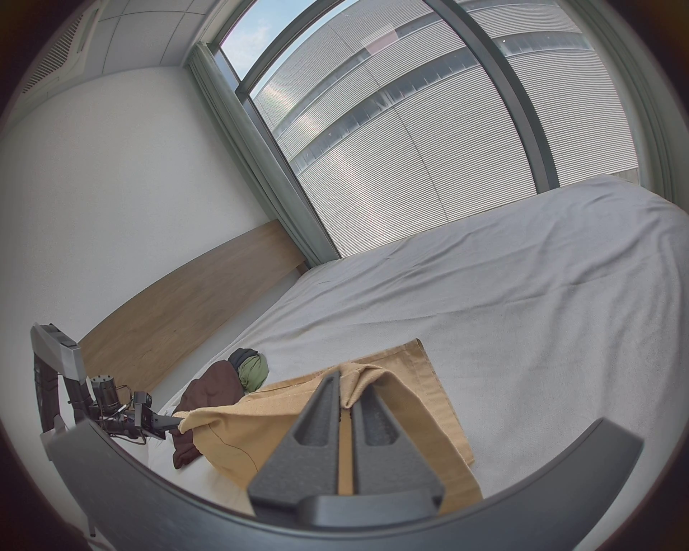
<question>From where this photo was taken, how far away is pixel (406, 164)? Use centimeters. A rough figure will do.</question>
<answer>~91 cm</answer>
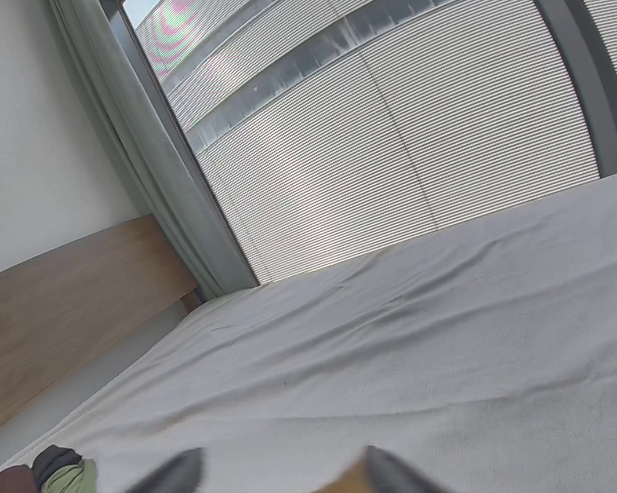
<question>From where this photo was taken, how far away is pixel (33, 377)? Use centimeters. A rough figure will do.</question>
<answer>~61 cm</answer>
